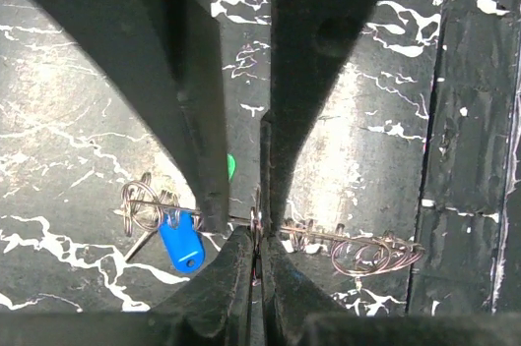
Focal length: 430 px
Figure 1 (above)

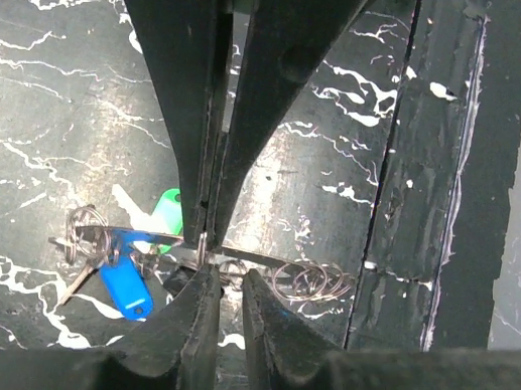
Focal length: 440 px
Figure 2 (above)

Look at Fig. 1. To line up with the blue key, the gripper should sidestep left.
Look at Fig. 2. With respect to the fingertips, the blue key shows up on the left side of the frame.
